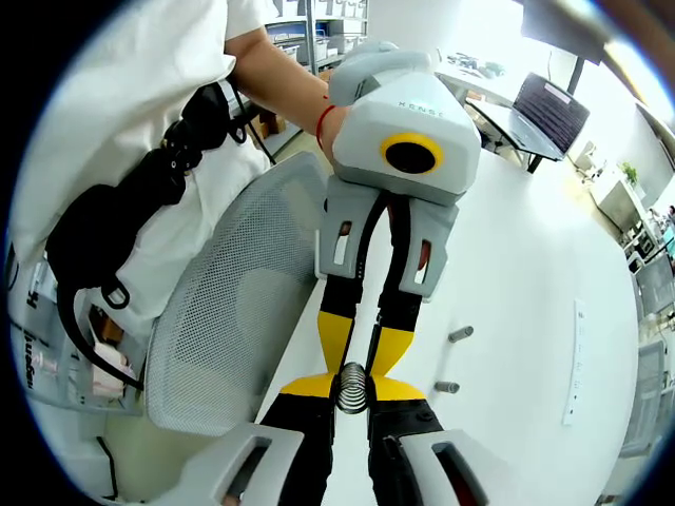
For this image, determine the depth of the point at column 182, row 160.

Approximately 13.1 cm

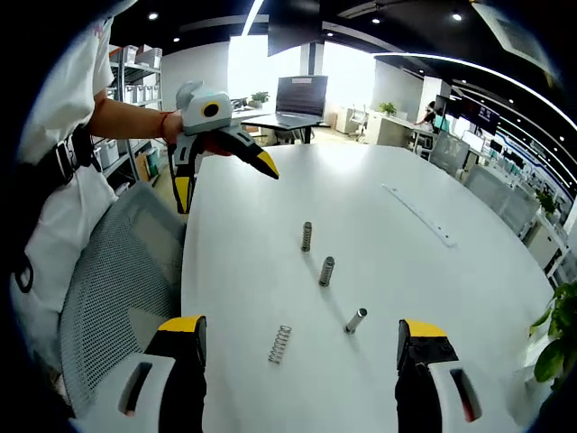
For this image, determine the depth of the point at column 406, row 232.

Approximately 39.7 cm

